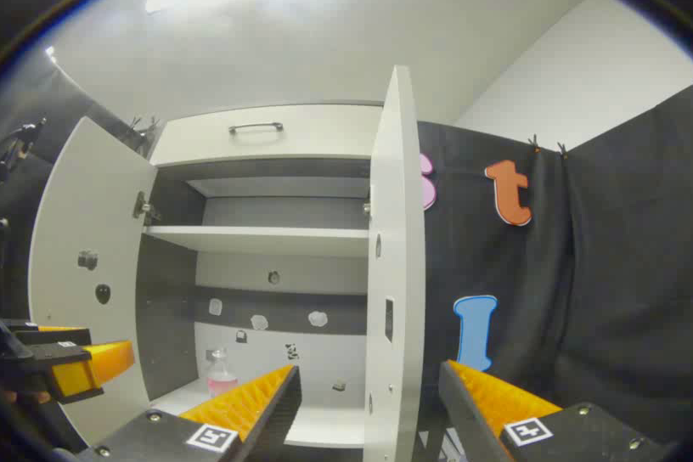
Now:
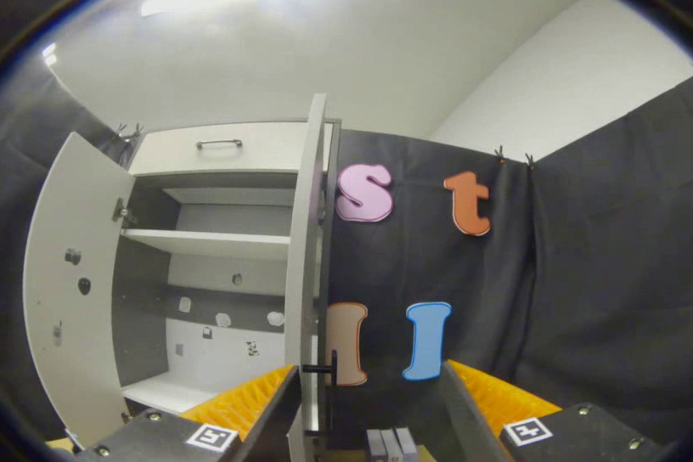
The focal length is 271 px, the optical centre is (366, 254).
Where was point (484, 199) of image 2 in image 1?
[524, 188]
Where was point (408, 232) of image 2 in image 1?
[452, 222]
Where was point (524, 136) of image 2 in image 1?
[554, 126]
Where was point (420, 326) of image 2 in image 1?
[467, 321]
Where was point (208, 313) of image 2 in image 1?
[242, 315]
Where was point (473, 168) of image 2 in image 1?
[511, 157]
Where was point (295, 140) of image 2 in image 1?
[341, 123]
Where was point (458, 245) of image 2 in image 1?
[501, 236]
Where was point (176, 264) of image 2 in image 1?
[204, 263]
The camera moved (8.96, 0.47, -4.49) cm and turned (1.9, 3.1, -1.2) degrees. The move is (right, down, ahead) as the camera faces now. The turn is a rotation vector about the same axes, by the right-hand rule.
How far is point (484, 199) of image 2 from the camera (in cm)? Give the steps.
Same point in image 1: (524, 188)
Lens distortion: too large to triangulate
Estimated depth ≈ 93.1 cm
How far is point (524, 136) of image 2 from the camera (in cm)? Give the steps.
Same point in image 1: (554, 126)
Lens distortion: too large to triangulate
Estimated depth ≈ 105.6 cm
